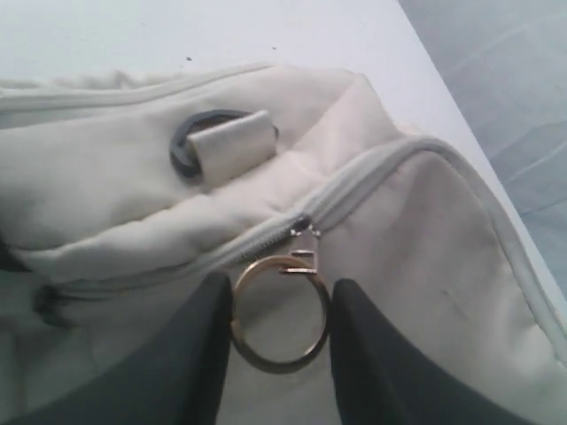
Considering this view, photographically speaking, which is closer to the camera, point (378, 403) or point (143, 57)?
point (378, 403)

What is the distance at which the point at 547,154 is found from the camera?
0.497m

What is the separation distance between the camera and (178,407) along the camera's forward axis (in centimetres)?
6.1

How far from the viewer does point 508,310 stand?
22.3cm

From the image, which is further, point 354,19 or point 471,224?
point 354,19

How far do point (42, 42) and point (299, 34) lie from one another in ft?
0.793

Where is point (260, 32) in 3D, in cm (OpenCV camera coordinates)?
(-2.2, -16.5, 44.7)

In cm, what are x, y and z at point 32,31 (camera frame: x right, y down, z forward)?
(-21.1, -13.7, 37.1)

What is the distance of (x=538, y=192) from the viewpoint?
51.7cm

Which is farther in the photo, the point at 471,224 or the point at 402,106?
the point at 402,106

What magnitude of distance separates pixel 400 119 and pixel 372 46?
0.094 meters

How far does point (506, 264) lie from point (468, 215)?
0.032 meters

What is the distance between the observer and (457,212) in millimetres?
229

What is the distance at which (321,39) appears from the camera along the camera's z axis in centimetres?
46.9

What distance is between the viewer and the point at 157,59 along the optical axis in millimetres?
396

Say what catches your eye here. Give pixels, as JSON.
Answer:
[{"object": "gold ring", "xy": [282, 365]}]

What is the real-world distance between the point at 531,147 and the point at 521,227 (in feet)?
0.375

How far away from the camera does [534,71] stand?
48.6 centimetres
